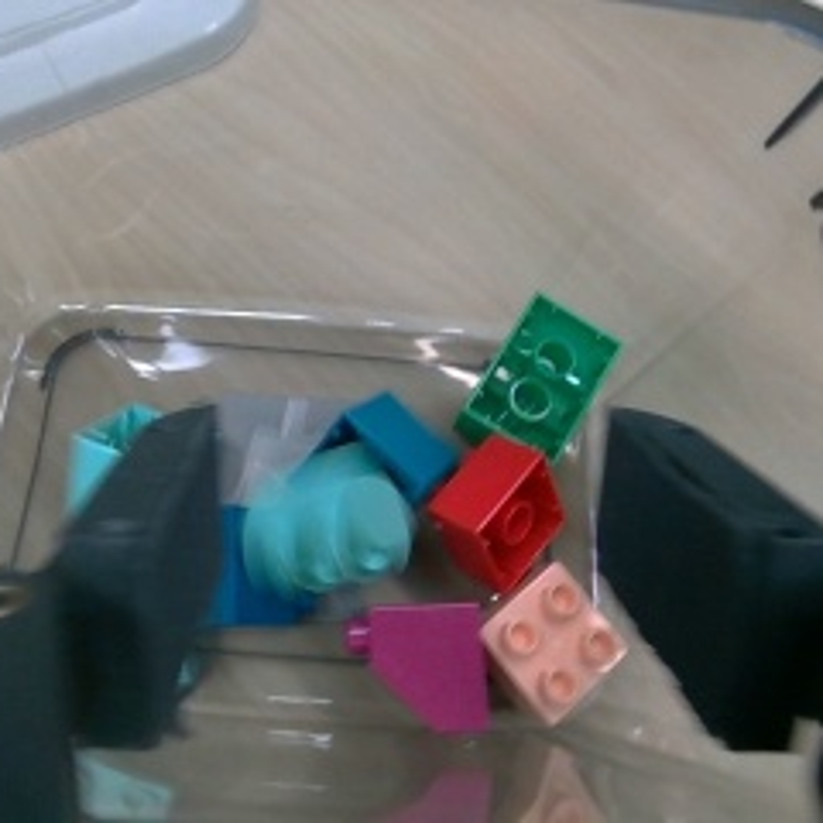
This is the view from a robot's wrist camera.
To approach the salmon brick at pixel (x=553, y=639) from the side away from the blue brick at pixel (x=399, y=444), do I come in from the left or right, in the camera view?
right

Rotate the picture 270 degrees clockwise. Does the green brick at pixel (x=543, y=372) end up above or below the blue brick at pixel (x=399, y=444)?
above

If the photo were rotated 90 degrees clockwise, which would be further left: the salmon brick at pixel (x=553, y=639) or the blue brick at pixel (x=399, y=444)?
the salmon brick

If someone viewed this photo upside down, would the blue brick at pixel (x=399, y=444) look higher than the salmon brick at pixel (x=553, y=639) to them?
no

